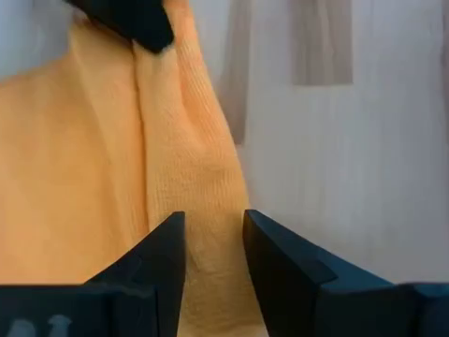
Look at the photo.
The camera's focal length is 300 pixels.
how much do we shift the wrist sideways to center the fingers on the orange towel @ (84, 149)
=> Best guess: 0.059 metres to the left.
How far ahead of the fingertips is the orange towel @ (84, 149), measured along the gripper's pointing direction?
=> The orange towel @ (84, 149) is 0.047 metres ahead.
